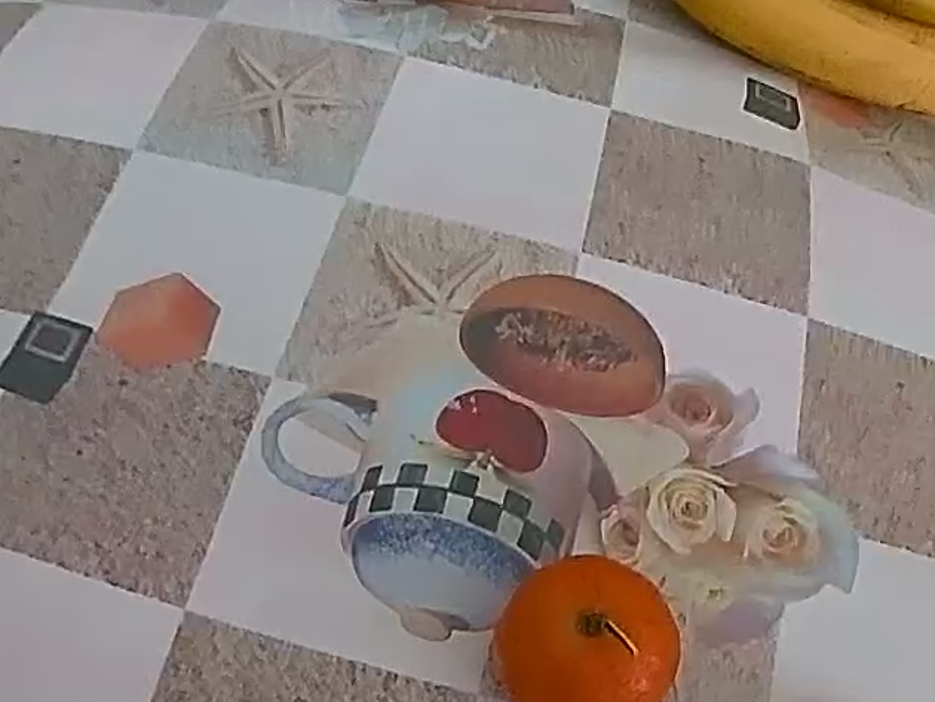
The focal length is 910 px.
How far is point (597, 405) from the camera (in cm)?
22.7
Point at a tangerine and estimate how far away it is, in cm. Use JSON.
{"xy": [586, 646], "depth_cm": 17.2}
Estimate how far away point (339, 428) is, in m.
0.221
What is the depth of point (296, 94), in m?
0.267
